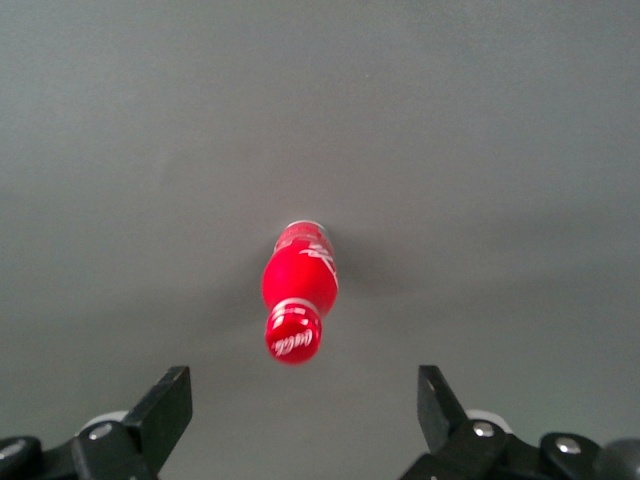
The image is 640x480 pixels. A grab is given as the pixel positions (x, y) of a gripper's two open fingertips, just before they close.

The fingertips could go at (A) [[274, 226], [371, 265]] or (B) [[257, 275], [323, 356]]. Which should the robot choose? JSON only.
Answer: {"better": "B", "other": "misses"}

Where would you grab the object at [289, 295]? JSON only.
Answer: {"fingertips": [[233, 316], [354, 292]]}

